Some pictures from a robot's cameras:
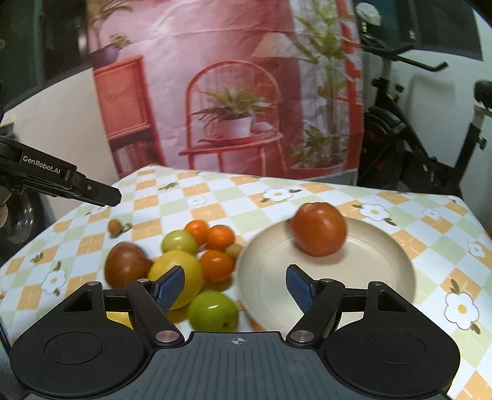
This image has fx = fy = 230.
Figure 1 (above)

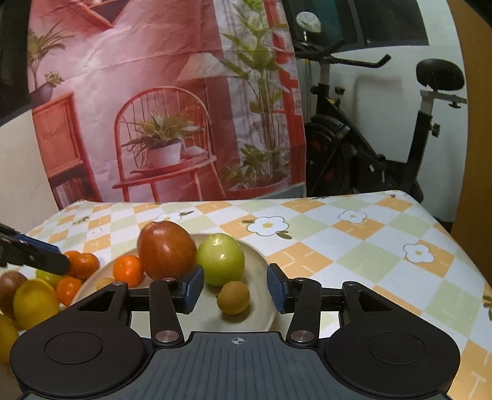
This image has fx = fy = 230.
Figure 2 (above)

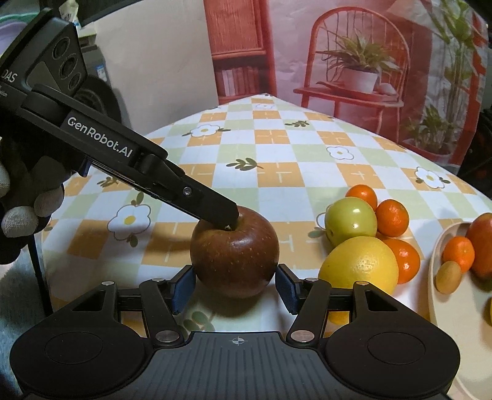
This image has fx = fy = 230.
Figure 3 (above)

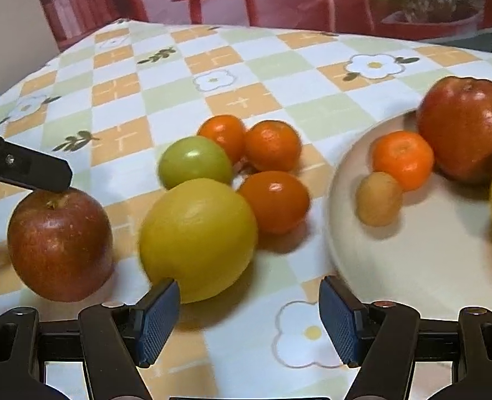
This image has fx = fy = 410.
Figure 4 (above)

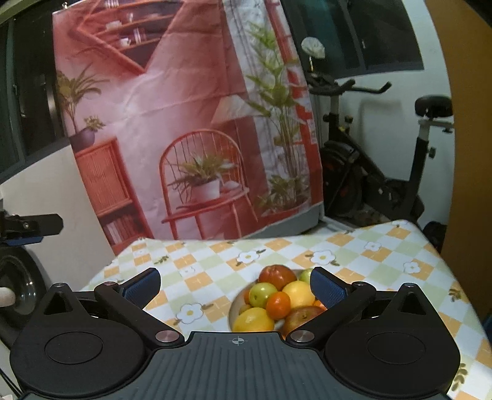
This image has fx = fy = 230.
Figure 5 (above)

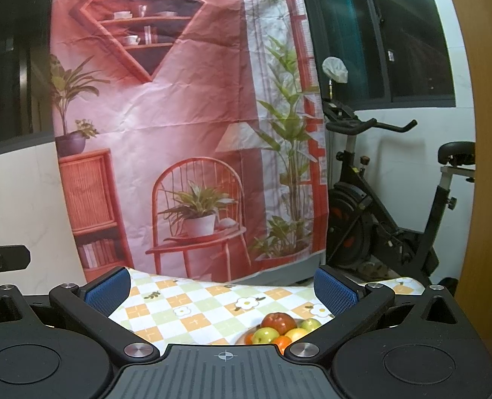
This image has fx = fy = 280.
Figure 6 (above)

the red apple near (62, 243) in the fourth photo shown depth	20 centimeters
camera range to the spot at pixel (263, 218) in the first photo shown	36 centimeters
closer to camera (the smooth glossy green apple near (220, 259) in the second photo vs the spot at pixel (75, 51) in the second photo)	The smooth glossy green apple near (220, 259) in the second photo
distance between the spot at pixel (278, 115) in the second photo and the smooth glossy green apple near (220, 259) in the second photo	103 centimeters
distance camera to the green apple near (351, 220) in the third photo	16 centimeters
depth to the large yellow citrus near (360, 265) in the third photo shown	12 centimeters
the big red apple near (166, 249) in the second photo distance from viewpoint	20 centimeters
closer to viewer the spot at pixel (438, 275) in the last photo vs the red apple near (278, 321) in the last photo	The red apple near (278, 321) in the last photo
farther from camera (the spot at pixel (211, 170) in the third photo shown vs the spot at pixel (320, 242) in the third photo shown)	The spot at pixel (211, 170) in the third photo shown
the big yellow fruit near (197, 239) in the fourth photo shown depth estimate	19 centimeters
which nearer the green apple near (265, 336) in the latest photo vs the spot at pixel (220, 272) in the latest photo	The green apple near (265, 336) in the latest photo
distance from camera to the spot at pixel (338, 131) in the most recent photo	124 centimeters
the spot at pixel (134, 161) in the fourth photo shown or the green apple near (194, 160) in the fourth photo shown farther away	The spot at pixel (134, 161) in the fourth photo shown
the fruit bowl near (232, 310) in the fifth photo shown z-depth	37 centimeters
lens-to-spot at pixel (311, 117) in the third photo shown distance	42 centimeters
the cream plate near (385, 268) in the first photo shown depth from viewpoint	22 centimeters
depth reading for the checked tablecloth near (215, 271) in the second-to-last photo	54 centimeters
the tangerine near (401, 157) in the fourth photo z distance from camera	22 centimeters
